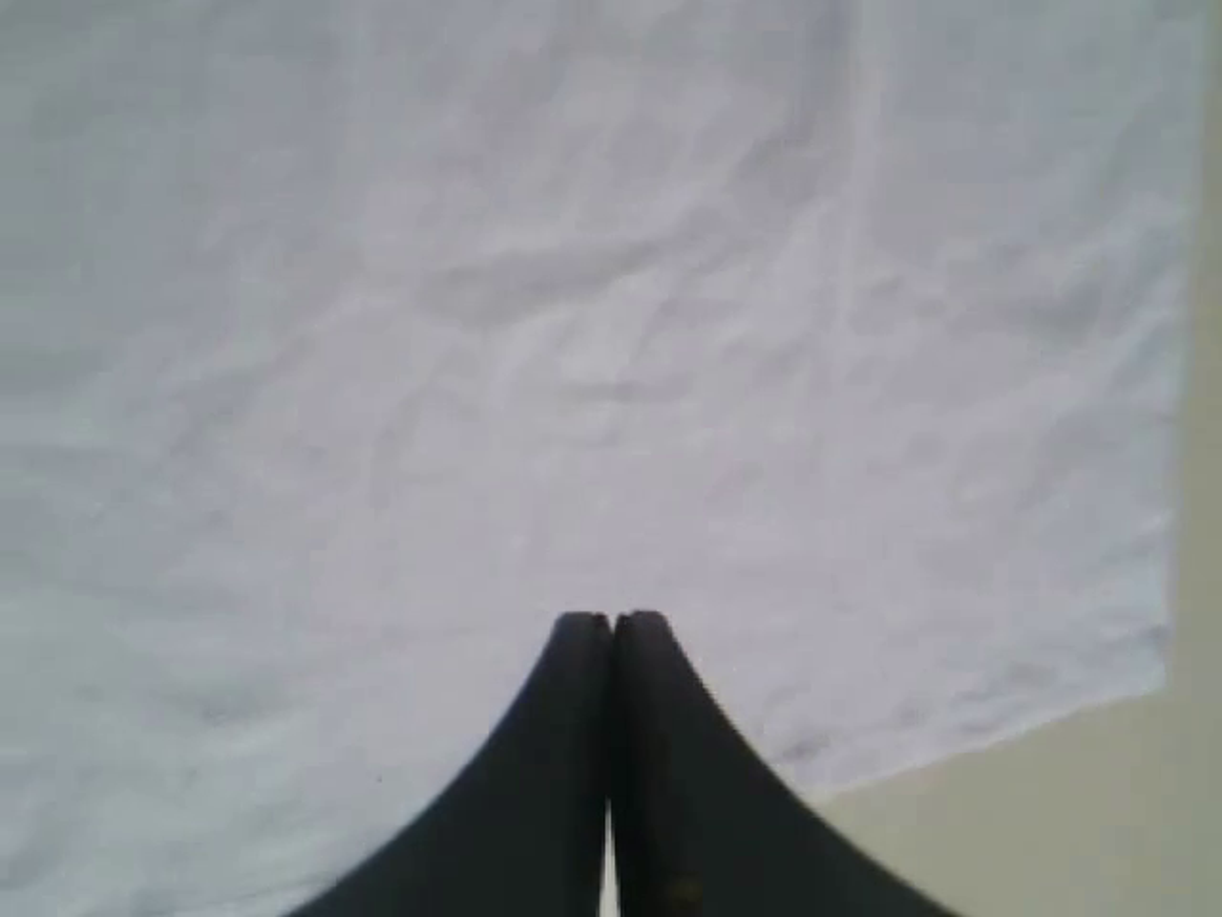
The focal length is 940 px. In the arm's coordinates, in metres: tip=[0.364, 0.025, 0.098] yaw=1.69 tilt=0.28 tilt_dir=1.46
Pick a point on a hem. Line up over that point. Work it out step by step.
Hem: pixel (991, 707)
Going straight down, the gripper lands at: (470, 361)
Offset right in the picture ≈ 0.167 m
Offset up in the picture ≈ -0.132 m
Picture right, in the arm's axes = (cos(yaw), sin(yaw)) = (cos(1.69), sin(1.69)) = (-0.119, 0.993)
Picture up, in the arm's axes = (-sin(yaw), cos(yaw)) = (-0.993, -0.119)
Move = offset right * picture right + offset up * picture up = 0.167 * (-0.119, 0.993) + (-0.132) * (-0.993, -0.119) = (0.111, 0.182) m
New position = tip + move = (0.364, 0.025) + (0.111, 0.182) = (0.475, 0.207) m
Distance to move = sqrt(0.111^2 + 0.182^2) = 0.213 m
Lined up before moving (within 0.02 m)? 0.213 >= 0.02, so no
